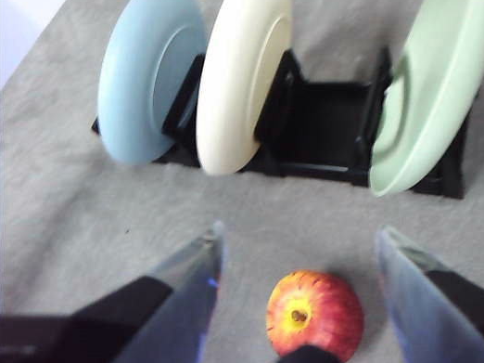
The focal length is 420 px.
Along the approach direction, how far must the gripper still advance to reach the plate at [158, 37]?
28.2 cm
How far do the fingertips need to slide left or right to match up with the plate at [158, 37]?
left: 13.1 cm
I need to line up with the apple. How far sideways?
right: 0.9 cm
